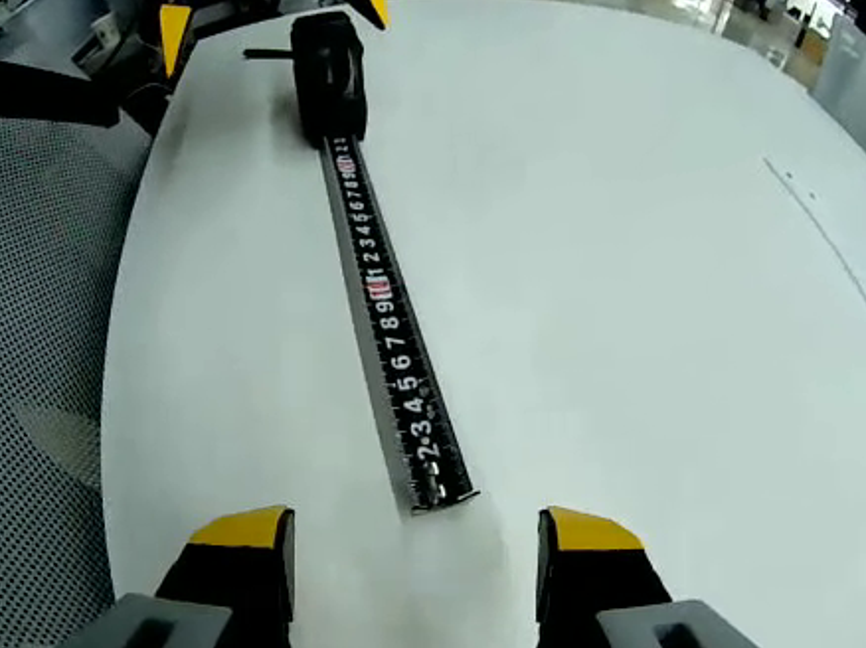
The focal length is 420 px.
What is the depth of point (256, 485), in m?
0.150
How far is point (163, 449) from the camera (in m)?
0.153
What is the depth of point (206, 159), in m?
0.256
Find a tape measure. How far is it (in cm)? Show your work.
Location: (386, 326)
Edge pixels: (356, 332), (414, 313)
Apparent size = √((414 - 356)² + (332 - 313)²) = 61 px
Actual size ≈ 2.8 cm
Depth = focal length · actual size / apparent size = 420 · 2.8 / 61 = 19.3 cm
